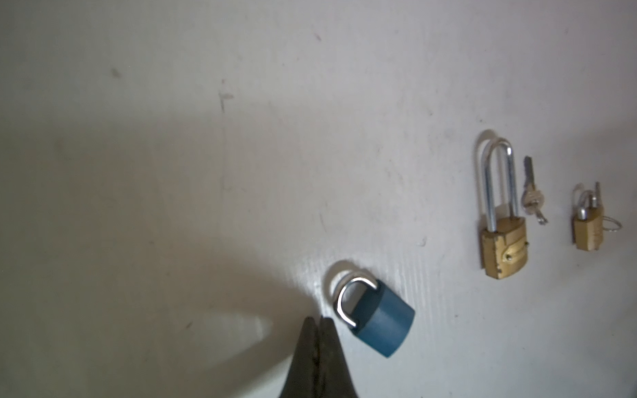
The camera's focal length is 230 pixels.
distance from the point at <167, 263> to the blue padlock at <381, 324>?
=> 8.7 centimetres.
Compute the depth of the point at <559, 50> in camera coordinates.
=> 14.8 centimetres.
Find the distance between the blue padlock at <381, 324> and the camera.
=> 9.9 centimetres.
